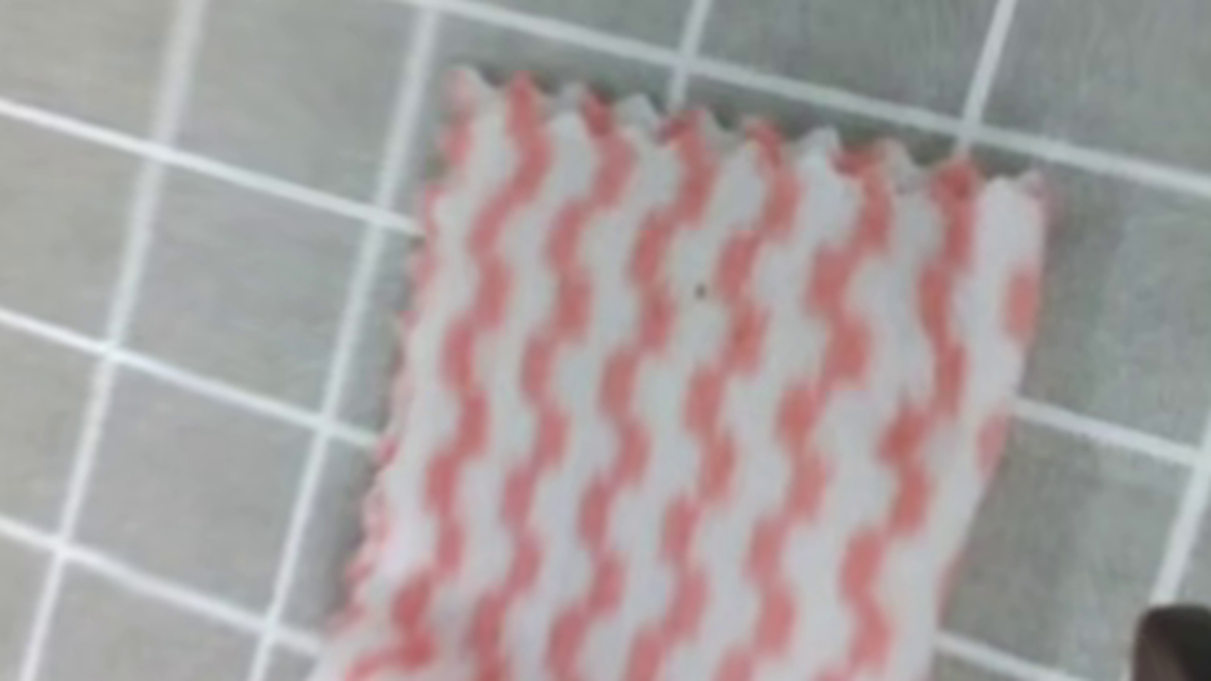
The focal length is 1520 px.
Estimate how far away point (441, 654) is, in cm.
27.7
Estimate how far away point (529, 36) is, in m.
0.274
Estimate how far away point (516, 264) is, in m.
0.273
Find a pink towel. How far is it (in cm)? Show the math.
Location: (706, 389)
Opposite edges: (393, 419), (957, 555)
Size in pixels = √((957 − 393)² + (555 − 419)²) = 580 px
Physical size ≈ 10.5 cm
Distance = focal length × physical size / size in pixels = 1520 × 10.5 / 580 = 27.5 cm
